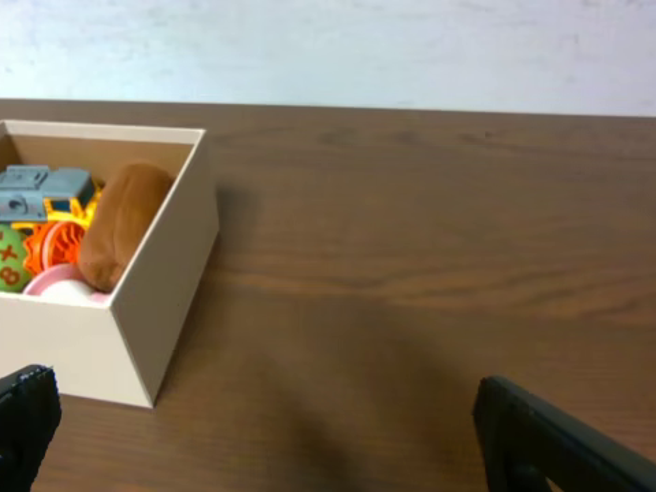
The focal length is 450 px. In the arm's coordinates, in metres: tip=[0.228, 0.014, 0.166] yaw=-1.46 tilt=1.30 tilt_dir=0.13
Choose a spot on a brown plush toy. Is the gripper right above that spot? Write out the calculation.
Brown plush toy: at (140, 183)
Going straight down, the gripper lands: below the picture
Offset right in the picture ≈ -0.096 m
Offset up in the picture ≈ 0.224 m
Picture right, in the arm's axes = (cos(yaw), sin(yaw)) = (cos(-1.46), sin(-1.46)) = (0.111, -0.994)
Picture up, in the arm's axes = (-sin(yaw), cos(yaw)) = (0.994, 0.111)
Move = offset right × picture right + offset up × picture up = -0.096 × (0.111, -0.994) + 0.224 × (0.994, 0.111) = (0.212, 0.120) m
Goal = tip + move = (0.228, 0.014) + (0.212, 0.120) = (0.440, 0.134) m
Length of the move = √(0.212² + 0.120²) = 0.244 m
Lined up (within 0.02 m)? 0.244 ≥ 0.02, so no
